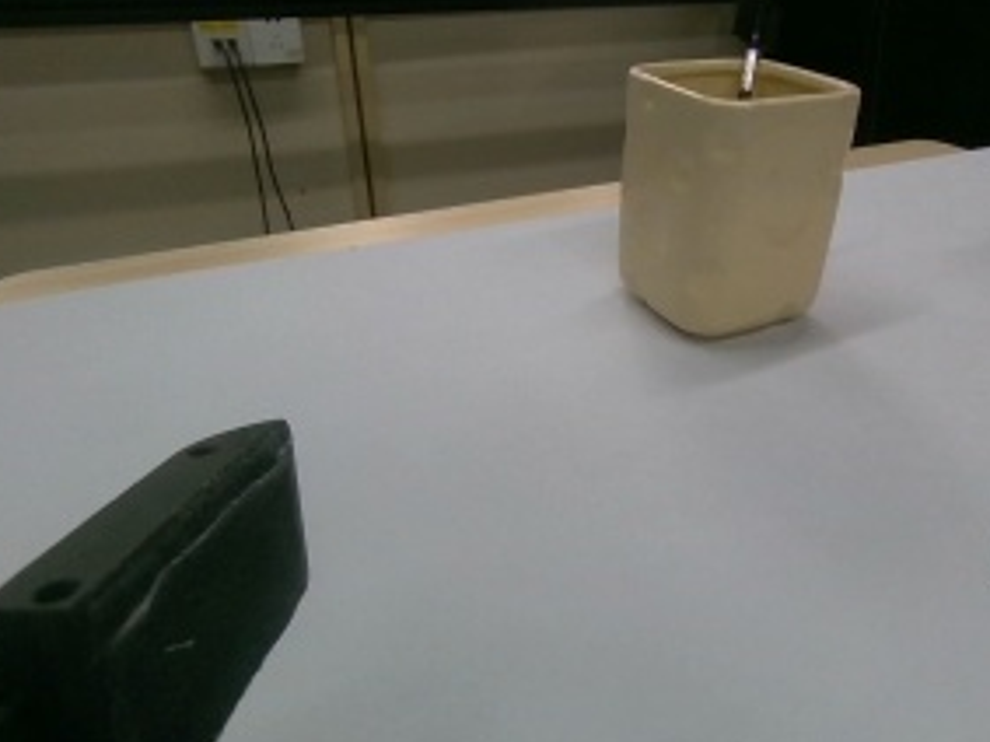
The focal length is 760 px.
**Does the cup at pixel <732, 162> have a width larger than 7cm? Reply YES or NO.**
YES

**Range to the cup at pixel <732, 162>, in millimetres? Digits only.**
302

